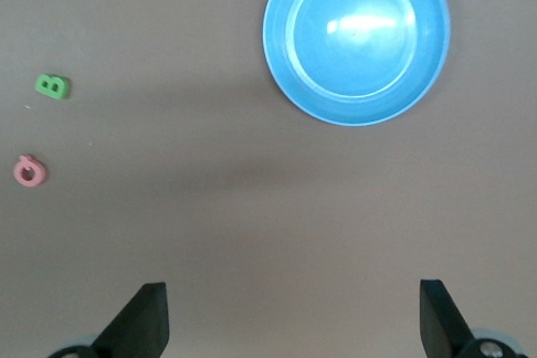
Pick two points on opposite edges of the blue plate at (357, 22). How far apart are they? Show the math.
Physical size ~ 19.6 cm
Edge pixels: (264, 30), (449, 30)
Size in the image = 449 - 264 = 185 px
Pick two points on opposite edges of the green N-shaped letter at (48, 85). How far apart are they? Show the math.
Physical size ~ 3.7 cm
Edge pixels: (37, 82), (67, 90)
Size in the image = sqrt((67 - 37)**2 + (90 - 82)**2) = 31 px
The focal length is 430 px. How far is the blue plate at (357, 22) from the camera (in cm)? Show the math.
Depth = focal length * physical size / size in the image = 430 * 19.6 / 185 = 45.6 cm
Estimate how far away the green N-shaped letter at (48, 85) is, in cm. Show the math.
Depth = focal length * physical size / size in the image = 430 * 3.7 / 31 = 51.3 cm
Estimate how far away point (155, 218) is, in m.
0.526
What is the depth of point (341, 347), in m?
0.558
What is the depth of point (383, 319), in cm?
54.8
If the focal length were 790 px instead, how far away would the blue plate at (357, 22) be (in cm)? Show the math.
Depth = focal length * physical size / size in the image = 790 * 19.6 / 185 = 83.7 cm
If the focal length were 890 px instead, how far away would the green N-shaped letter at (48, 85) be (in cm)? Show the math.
Depth = focal length * physical size / size in the image = 890 * 3.7 / 31 = 106.2 cm
